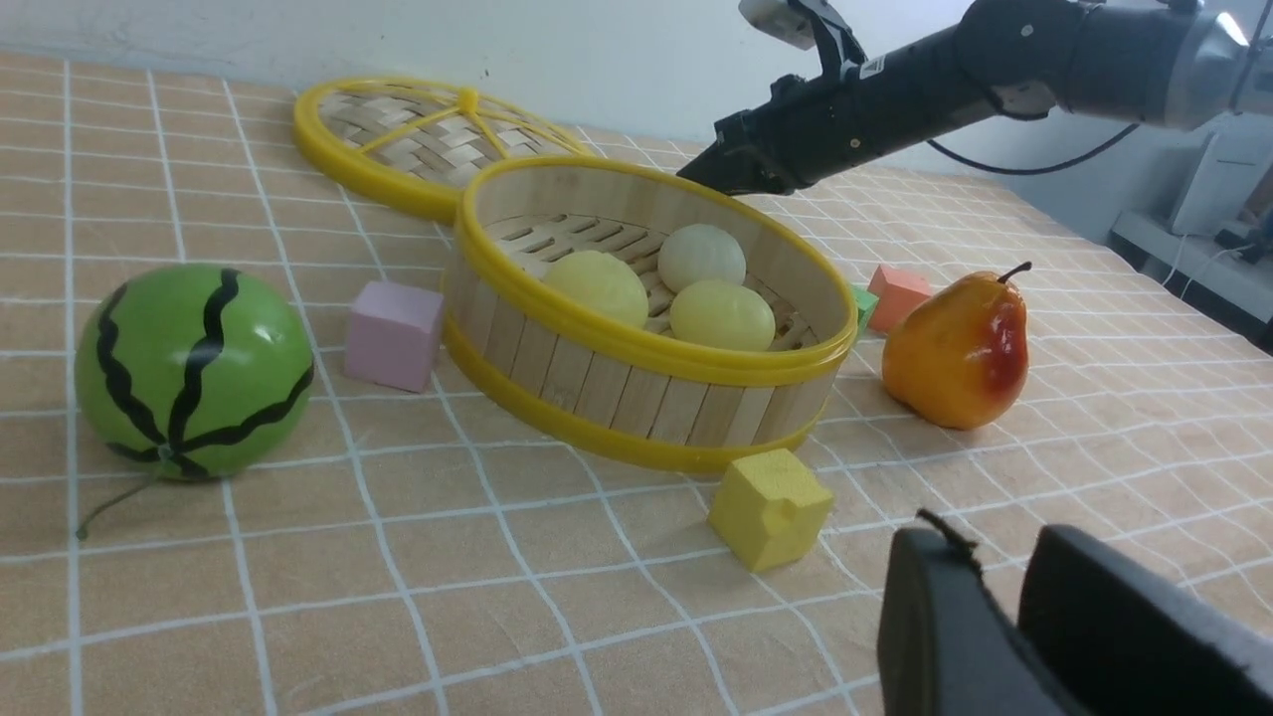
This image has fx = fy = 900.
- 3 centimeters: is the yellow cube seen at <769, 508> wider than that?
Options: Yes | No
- Yes
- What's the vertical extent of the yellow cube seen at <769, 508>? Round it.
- 4 centimeters
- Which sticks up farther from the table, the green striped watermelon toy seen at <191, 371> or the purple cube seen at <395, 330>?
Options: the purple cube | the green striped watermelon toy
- the green striped watermelon toy
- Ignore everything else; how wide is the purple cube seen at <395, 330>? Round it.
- 4 centimeters
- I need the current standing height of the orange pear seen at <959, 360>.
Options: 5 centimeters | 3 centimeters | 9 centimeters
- 9 centimeters
